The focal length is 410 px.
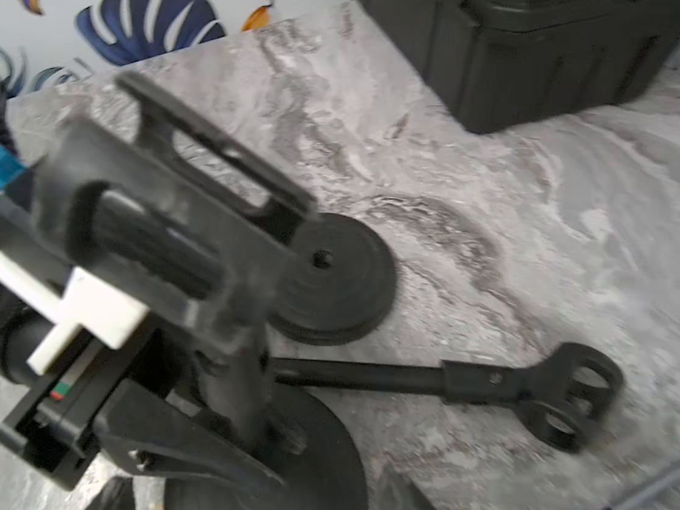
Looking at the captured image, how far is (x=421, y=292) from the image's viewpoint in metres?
0.324

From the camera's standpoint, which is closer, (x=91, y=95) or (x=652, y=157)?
(x=652, y=157)

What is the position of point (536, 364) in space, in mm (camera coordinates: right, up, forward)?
(112, -61, 270)

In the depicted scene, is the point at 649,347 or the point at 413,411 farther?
the point at 649,347

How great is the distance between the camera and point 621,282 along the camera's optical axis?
34.0cm

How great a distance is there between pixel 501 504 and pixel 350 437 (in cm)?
8.4

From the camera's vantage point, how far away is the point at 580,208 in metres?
0.387

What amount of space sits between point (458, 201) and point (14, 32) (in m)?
0.600

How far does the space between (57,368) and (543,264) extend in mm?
332

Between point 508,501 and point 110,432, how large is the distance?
0.212 meters

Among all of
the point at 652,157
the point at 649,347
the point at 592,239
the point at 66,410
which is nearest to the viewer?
the point at 66,410

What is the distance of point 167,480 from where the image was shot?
0.221 m

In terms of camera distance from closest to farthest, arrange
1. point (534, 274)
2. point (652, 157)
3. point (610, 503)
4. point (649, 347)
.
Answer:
point (610, 503), point (649, 347), point (534, 274), point (652, 157)

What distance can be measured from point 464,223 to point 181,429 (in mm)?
287

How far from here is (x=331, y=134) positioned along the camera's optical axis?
0.442m

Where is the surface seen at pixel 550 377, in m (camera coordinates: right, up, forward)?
(0.114, -0.065, 0.256)

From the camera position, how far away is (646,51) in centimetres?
43.3

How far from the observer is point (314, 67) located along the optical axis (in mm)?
528

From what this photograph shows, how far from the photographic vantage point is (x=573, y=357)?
0.853ft

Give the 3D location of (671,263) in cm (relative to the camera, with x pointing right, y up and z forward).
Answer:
(23.5, -0.7, 35.4)

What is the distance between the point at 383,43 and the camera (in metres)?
0.564

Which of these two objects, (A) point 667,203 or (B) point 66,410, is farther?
(A) point 667,203

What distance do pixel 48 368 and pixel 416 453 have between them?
0.203 meters
